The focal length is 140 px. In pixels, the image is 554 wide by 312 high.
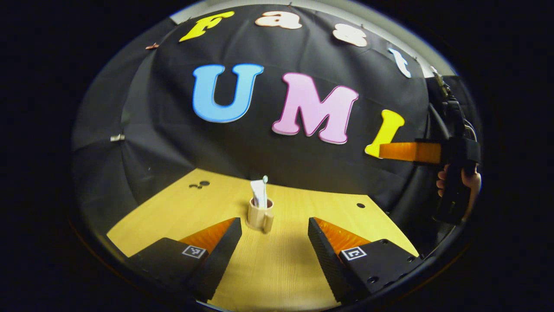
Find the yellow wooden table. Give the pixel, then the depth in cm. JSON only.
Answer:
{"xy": [181, 208], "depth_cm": 38.0}

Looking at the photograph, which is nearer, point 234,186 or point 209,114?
point 209,114

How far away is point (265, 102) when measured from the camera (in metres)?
0.547

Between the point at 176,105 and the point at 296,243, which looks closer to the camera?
the point at 296,243

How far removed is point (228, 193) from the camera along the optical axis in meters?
0.562

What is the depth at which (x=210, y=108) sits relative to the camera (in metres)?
0.536

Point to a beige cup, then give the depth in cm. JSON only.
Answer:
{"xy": [260, 218], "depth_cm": 39.3}

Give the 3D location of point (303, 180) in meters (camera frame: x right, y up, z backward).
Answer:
(0.137, -0.126, -0.702)

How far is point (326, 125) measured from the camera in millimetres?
583

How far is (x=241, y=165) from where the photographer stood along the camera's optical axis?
2.257ft

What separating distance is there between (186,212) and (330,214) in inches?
23.06

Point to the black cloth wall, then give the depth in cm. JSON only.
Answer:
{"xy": [259, 147], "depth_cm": 63.5}

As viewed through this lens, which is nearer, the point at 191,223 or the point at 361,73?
the point at 191,223

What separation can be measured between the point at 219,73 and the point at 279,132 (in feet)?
1.390

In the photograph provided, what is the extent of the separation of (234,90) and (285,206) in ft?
1.983

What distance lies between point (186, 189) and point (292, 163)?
1.680 ft

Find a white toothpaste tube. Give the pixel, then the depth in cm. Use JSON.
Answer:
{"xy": [259, 193], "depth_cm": 39.0}

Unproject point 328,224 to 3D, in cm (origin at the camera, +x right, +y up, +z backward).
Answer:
(5.6, -8.2, -12.9)

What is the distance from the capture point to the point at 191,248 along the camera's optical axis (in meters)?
0.068

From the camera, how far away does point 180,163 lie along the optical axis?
0.638 m

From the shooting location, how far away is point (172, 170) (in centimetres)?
61.7
